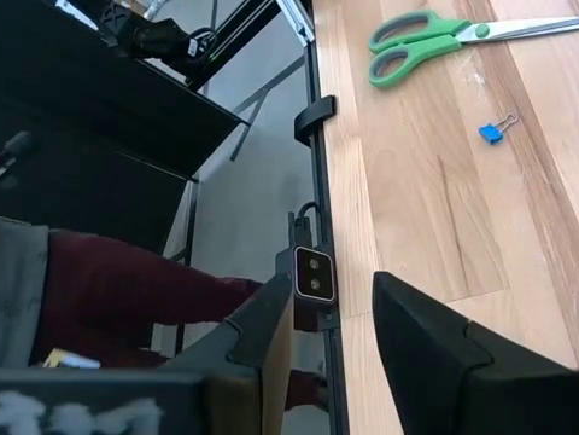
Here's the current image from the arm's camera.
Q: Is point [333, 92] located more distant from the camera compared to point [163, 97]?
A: nope
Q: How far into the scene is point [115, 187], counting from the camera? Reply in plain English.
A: The range from the camera to point [115, 187] is 2.155 metres.
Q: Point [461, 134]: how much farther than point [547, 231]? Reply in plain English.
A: Point [461, 134] is farther from the camera than point [547, 231] by 0.062 metres.
